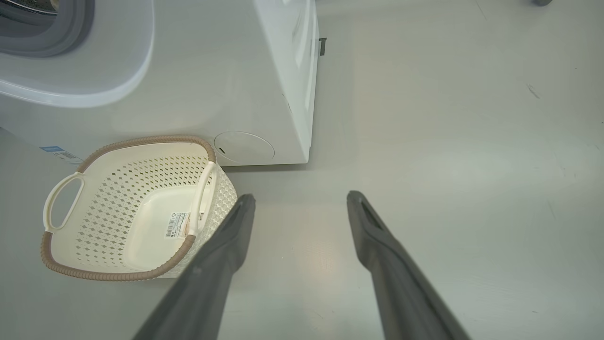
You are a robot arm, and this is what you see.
### What's the camera's distance to the spot at pixel [105, 245] (inches)? Roughly is fine.
Around 17 inches

### Please report the distance between the lens and the spot at pixel [373, 245]. I need it in inches. Roughly is fine.
Around 3 inches

### How distant is the spot at pixel [373, 245] from the spot at pixel [208, 264] (inches)? Roughly is fine.
Around 2 inches

### Can you estimate how far the spot at pixel [447, 264] is from the spot at pixel [289, 21] (inches)? Roughly is fine.
Around 16 inches

### i need the depth for the spot at pixel [447, 264]
I need it in inches. Roughly is fine.
Around 14 inches

### Tell me: the spot at pixel [292, 234] or the spot at pixel [208, 264], which is nearer the camera?
The spot at pixel [208, 264]

### distance the spot at pixel [322, 189] and the spot at pixel [292, 234]
I need it in inches. Roughly is fine.
Around 4 inches

